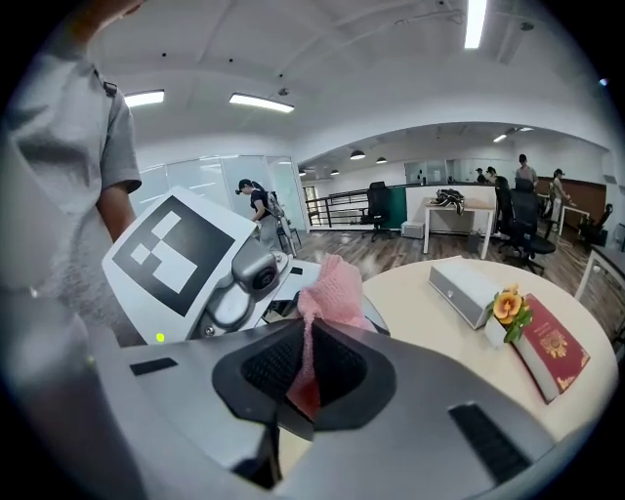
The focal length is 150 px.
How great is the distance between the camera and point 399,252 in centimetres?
223.2

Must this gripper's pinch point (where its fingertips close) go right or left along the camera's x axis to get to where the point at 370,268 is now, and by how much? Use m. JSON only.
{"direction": "right", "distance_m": 0.861}

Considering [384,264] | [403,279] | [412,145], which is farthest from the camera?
[412,145]

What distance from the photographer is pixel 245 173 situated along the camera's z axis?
2990 millimetres

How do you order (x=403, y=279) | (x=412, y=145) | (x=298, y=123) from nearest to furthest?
(x=403, y=279)
(x=298, y=123)
(x=412, y=145)

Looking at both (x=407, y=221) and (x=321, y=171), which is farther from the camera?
(x=321, y=171)

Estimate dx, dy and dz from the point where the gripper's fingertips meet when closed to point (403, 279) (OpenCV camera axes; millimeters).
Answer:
(369, 71, 410)

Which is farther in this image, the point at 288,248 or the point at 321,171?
the point at 321,171

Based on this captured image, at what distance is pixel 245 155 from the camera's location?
292.5 cm

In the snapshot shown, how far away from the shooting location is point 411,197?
2.563 meters

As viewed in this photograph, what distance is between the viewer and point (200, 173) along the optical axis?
238.2 centimetres

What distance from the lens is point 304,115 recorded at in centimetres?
318.8

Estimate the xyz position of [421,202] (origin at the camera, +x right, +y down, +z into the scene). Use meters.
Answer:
(2.184, -0.908, 2.464)

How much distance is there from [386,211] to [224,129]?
13.199 feet

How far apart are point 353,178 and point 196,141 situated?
5.085 metres

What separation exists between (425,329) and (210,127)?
4261 mm

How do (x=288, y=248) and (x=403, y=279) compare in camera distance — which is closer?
(x=403, y=279)

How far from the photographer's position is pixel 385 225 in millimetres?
3138

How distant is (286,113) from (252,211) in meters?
2.802

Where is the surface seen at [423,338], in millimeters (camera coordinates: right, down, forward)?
(277, 223, 279)

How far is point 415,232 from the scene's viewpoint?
8.320 feet

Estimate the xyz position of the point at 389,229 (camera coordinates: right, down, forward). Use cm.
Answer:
(178.6, -42.0, 314.6)

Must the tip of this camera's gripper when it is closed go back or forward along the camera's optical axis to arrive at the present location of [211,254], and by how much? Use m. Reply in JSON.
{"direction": "back", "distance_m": 0.035}

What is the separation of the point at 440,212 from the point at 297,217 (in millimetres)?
3531

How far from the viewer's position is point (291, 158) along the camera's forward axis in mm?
3849

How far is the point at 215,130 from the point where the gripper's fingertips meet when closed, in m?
4.055

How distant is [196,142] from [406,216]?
4666mm
